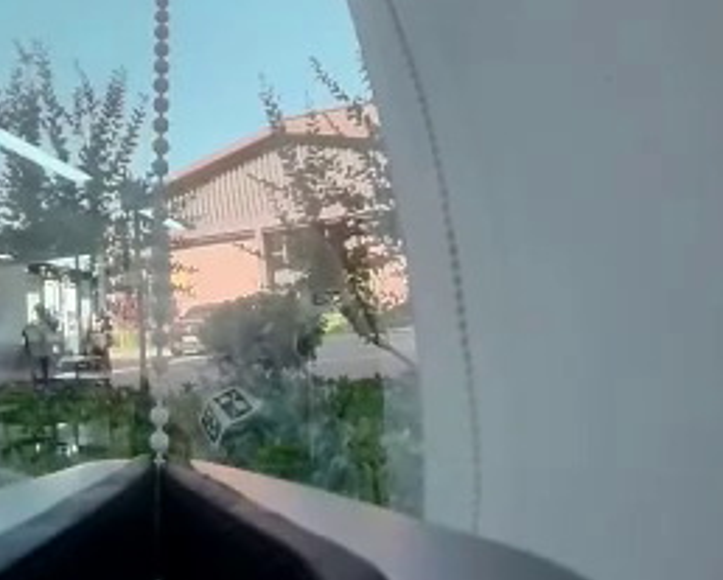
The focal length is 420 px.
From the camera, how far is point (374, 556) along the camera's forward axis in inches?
2.87

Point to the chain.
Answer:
(161, 32)

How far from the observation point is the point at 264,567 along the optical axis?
0.075 m

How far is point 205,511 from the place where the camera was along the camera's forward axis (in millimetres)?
85

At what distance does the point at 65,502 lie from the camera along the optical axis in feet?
0.221

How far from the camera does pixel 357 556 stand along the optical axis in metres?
0.072

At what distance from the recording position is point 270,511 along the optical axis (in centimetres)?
8.4
